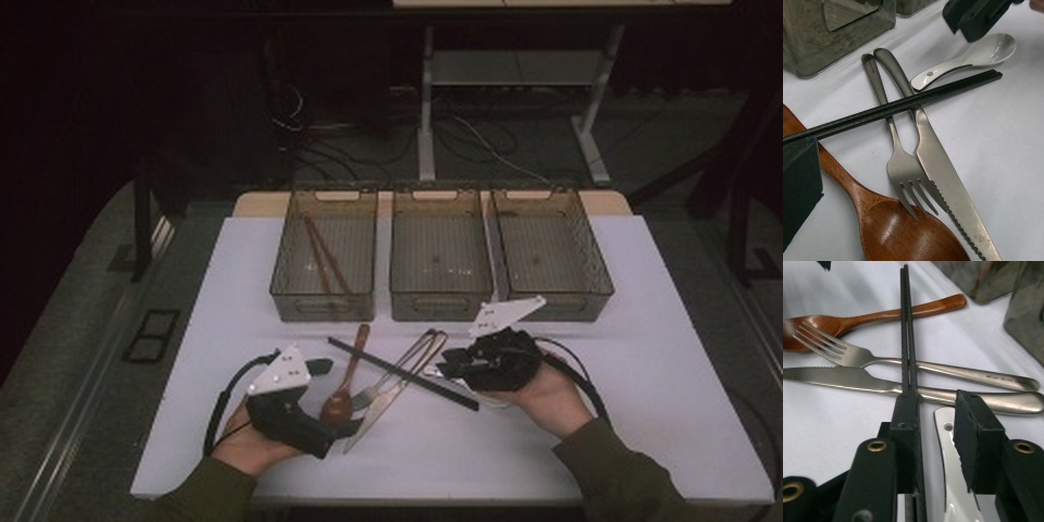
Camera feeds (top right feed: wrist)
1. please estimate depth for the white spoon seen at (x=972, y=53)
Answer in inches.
9.9 inches
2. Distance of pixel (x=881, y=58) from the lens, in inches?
9.4 inches
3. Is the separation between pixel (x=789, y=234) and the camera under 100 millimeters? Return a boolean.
True
